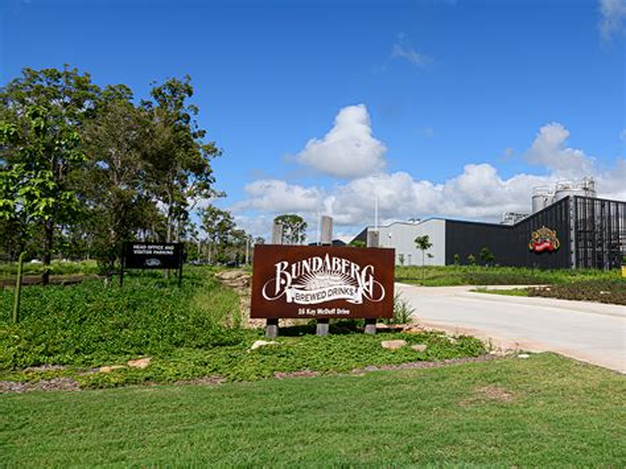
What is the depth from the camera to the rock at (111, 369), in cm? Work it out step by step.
Edge pixels: (98, 370), (125, 367)
Physical size across the view ≈ 39.1 cm
Size in the image = sqrt((125 - 98)^2 + (370 - 367)^2) = 27 px
Focal length ≈ 440 px
Distance = focal length * physical size / size in the image = 440 * 39.1 / 27 = 637.2 cm
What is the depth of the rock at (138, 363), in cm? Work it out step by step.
Edge pixels: (127, 365), (150, 361)
Physical size across the view ≈ 34.7 cm
Size in the image = sqrt((150 - 127)^2 + (365 - 361)^2) = 23 px
Distance = focal length * physical size / size in the image = 440 * 34.7 / 23 = 663.8 cm
